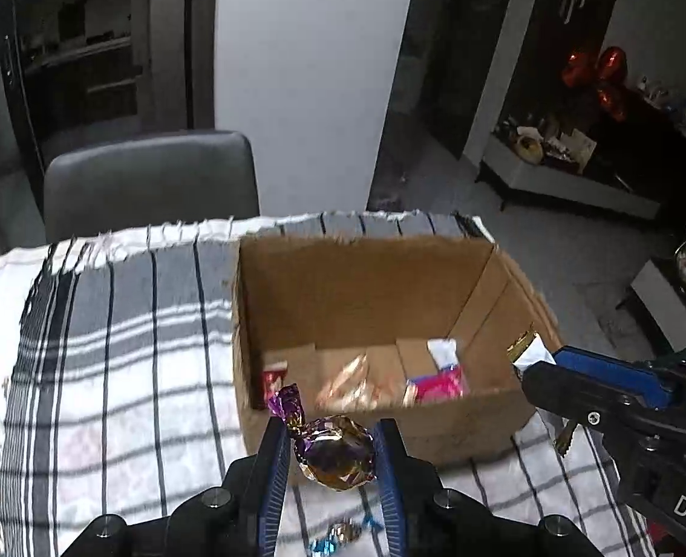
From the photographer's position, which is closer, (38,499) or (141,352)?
(38,499)

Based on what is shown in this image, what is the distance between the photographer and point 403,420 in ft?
0.664

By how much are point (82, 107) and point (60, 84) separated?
1.040 feet

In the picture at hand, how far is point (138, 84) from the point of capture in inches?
44.82

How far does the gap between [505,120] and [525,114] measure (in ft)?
0.540

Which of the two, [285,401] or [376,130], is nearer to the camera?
[285,401]

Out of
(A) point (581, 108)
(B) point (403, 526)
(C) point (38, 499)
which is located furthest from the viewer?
(A) point (581, 108)

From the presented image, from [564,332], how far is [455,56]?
229.3 centimetres

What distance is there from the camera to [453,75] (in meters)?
2.603

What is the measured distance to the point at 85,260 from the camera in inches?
17.37

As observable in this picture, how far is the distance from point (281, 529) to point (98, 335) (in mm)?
294

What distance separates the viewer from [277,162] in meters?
1.302

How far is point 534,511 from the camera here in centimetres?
28.1

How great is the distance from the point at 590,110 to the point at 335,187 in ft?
6.381

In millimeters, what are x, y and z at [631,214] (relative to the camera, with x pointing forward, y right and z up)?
(2501, 2495, 665)

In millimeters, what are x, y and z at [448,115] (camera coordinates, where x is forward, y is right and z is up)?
(2754, 852, 1355)

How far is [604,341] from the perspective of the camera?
1.532m

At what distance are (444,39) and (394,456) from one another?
3.381 meters

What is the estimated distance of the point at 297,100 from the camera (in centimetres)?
114.7

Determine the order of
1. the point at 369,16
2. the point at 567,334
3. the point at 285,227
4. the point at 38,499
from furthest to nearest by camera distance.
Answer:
the point at 567,334 > the point at 369,16 > the point at 285,227 > the point at 38,499

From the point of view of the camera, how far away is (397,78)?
118.46 inches

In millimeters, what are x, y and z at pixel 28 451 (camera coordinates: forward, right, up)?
(243, -318, -159)

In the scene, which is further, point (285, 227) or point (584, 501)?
point (285, 227)
